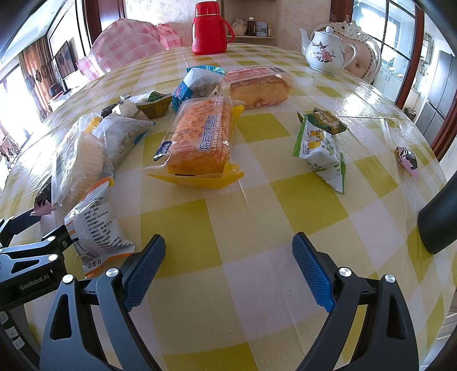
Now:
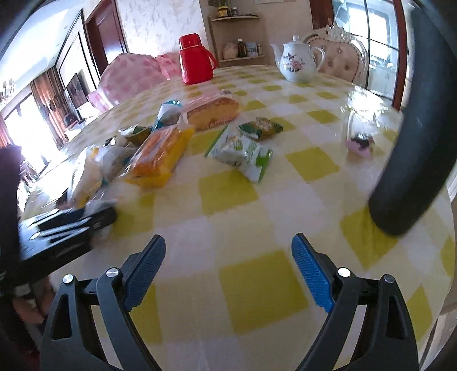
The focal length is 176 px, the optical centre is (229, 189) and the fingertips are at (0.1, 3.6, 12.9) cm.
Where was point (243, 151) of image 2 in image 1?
[335, 155]
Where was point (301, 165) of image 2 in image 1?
[369, 176]
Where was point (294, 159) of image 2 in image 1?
[362, 168]
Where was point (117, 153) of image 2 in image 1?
[126, 128]
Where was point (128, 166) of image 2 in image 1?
[166, 152]
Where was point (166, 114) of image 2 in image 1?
[200, 81]
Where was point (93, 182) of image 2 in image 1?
[92, 170]
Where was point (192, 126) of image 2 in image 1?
[241, 103]
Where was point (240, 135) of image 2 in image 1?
[322, 132]
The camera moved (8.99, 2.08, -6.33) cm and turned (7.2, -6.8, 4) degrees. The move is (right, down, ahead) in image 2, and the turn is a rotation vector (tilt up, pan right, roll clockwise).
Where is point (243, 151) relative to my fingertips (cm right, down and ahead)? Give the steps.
In image 1: (335, 155)
Lens distortion: too large to triangulate
Depth: about 18.6 cm
Right of the camera = (x - centre x) * depth / focal length = (243 - 229) * 18.6 / 176 = 1.5 cm
Down from the camera = (y - centre y) * depth / focal length = (151 - 189) * 18.6 / 176 = -4.0 cm
Offset = (right, down, depth) - fingertips = (1.5, -4.0, 18.6) - (0.1, 3.6, 12.9) = (1.4, -7.6, 5.7) cm
Between the fingers? no
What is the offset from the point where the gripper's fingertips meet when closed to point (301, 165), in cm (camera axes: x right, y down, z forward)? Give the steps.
In image 1: (369, 176)
Lens distortion: too large to triangulate
Depth: about 19.7 cm
Right of the camera: about 8.6 cm
Down from the camera: about -2.9 cm
Offset = (right, down, depth) - fingertips = (8.6, -2.9, 19.7) - (0.1, 3.6, 12.9) = (8.5, -6.5, 6.8) cm
Between the fingers? no
